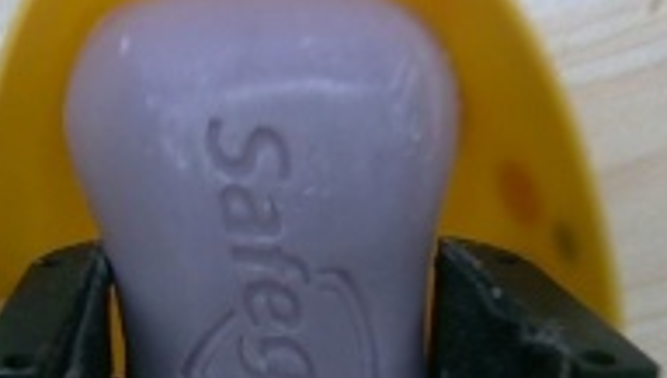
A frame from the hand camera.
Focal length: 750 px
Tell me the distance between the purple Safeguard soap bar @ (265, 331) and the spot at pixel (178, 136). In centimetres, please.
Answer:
2.2 centimetres.
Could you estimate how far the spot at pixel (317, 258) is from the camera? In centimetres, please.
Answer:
7.8 centimetres.
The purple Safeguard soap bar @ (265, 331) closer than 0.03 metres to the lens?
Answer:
Nope.
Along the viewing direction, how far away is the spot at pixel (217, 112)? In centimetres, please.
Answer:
7.5 centimetres.
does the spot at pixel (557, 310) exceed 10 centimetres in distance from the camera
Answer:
Nope.
